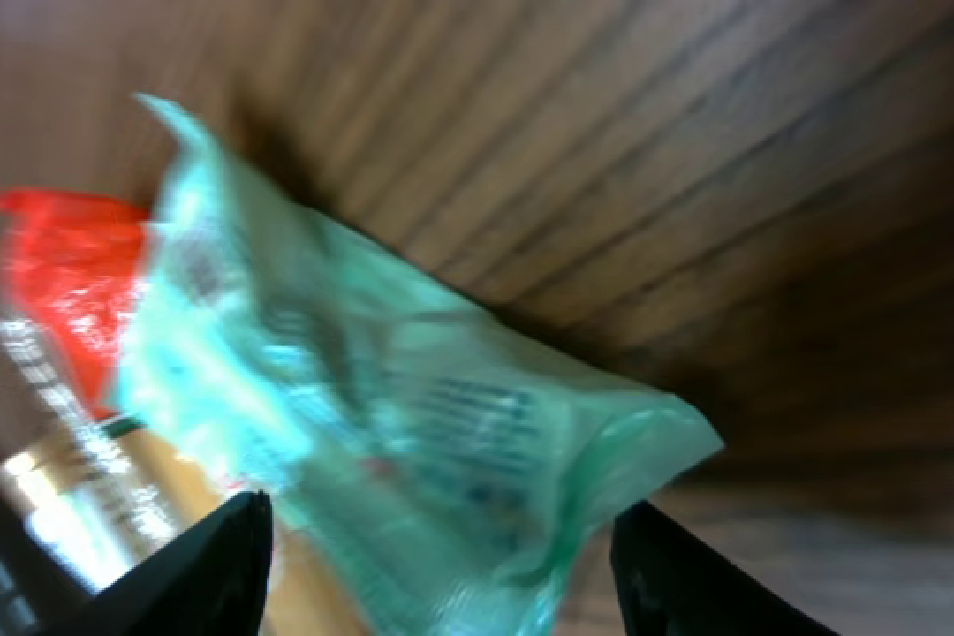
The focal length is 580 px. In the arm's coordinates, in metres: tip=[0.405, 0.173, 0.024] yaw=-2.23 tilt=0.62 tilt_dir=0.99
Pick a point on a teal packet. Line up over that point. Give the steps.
Teal packet: pixel (446, 449)
Going straight down, the gripper lands at: (488, 476)
Error right in the image ≈ -0.009 m
Error up in the image ≈ 0.002 m
Image right, in the arm's axes = (cos(yaw), sin(yaw)) = (cos(-2.23), sin(-2.23)) = (-0.612, -0.790)
Image up, in the arm's axes = (-sin(yaw), cos(yaw)) = (0.790, -0.612)
Move = error right × image right + error up × image up = -0.009 × (-0.612, -0.790) + 0.002 × (0.790, -0.612) = (0.007, 0.006) m
New position = tip + move = (0.405, 0.173) + (0.007, 0.006) = (0.412, 0.179) m
Length of the move = √(0.007² + 0.006²) = 0.009 m
Lined up before the move (within 0.02 m)? 0.009 < 0.02, so yes
